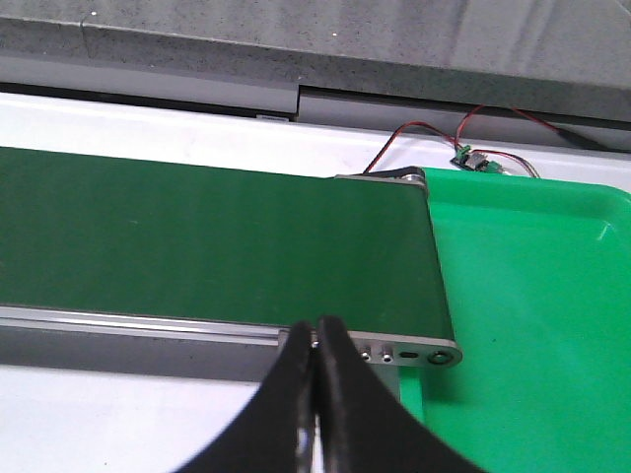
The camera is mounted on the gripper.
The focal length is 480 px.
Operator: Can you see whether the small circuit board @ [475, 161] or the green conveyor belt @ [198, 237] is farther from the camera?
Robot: The small circuit board.
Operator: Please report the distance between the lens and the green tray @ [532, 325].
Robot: 15.4 inches.
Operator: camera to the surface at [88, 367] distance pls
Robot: 13.2 inches.
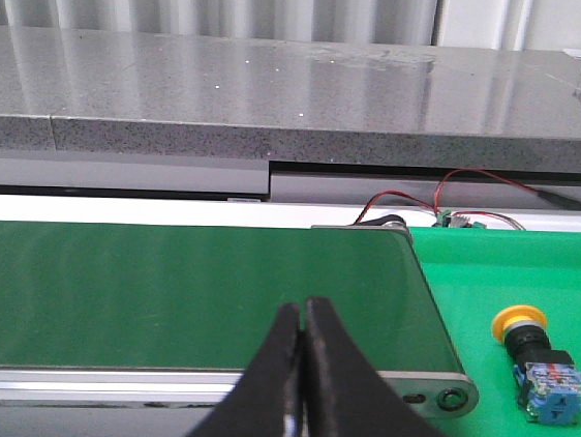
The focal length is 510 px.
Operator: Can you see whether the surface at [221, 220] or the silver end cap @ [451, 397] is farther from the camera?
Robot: The surface at [221, 220].
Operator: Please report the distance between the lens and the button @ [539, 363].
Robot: 12.8 inches.
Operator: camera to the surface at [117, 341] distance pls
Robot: 11.0 inches.
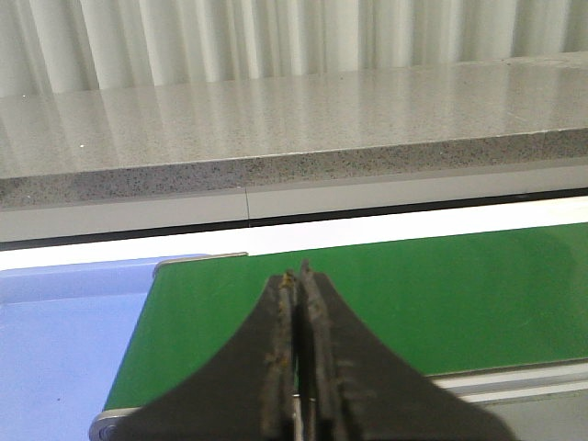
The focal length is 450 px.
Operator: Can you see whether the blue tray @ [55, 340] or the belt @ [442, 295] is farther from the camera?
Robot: The blue tray.
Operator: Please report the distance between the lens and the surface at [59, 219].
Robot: 21.9 inches.
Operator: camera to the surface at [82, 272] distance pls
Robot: 17.7 inches.
